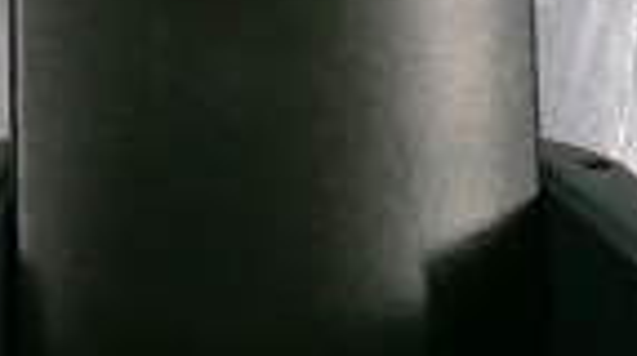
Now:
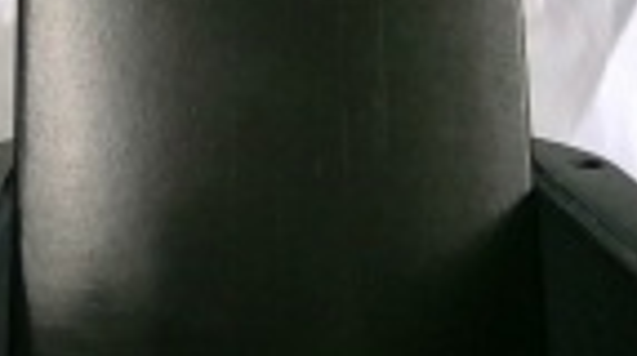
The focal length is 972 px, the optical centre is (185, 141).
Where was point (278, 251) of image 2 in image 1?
moved
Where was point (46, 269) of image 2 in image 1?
moved
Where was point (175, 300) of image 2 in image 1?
moved
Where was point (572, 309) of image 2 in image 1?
on the gripper
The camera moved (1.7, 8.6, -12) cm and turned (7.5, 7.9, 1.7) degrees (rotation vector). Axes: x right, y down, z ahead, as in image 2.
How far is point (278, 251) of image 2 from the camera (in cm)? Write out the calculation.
Same point in image 1: it moved, so can't triangulate
Depth: about 8.4 cm
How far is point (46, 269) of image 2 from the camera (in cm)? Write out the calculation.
Same point in image 1: it moved, so can't triangulate
Depth: about 8.3 cm
